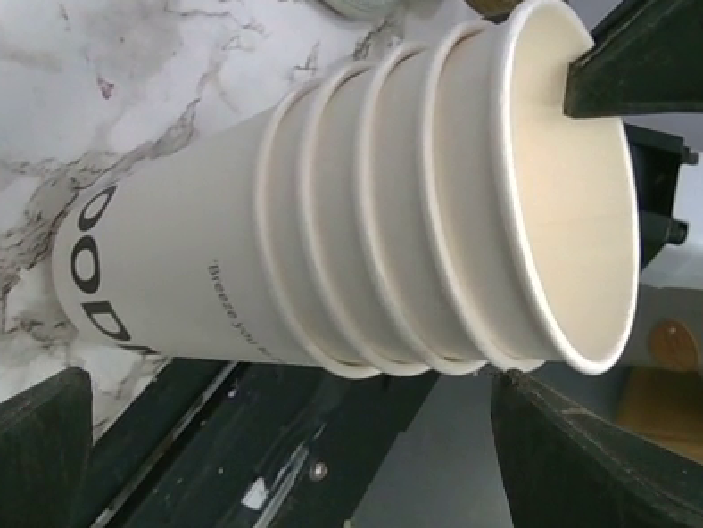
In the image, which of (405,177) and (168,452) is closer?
(405,177)

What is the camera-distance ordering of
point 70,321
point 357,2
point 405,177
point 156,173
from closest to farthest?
point 405,177 < point 156,173 < point 70,321 < point 357,2

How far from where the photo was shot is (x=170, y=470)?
1.004 ft

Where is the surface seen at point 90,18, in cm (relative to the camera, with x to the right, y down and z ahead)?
(-10.4, -9.7, 27.7)

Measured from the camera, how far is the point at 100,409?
0.276 m

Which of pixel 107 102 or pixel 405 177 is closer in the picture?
pixel 405 177

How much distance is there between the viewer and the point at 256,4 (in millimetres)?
350

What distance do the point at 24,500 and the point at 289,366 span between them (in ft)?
0.848

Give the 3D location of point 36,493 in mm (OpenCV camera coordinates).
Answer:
(-54, 39, 115)

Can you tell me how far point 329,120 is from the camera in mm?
164

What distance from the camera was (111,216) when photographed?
224 mm

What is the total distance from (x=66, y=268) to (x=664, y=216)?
0.285 metres

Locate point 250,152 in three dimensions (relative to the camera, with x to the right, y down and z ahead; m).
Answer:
(-0.026, -0.028, 0.178)

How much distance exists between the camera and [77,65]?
0.272 metres

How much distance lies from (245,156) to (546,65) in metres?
0.080

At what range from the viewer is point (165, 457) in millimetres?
306

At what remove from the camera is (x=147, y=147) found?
29.7 cm

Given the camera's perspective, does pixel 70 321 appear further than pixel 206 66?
No

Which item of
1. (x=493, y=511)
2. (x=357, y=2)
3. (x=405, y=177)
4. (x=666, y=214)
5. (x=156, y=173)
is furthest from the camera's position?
(x=493, y=511)

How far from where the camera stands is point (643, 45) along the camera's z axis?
18.0 cm

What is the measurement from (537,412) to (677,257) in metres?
0.280

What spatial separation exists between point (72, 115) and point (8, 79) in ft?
0.088

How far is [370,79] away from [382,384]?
11.29 inches
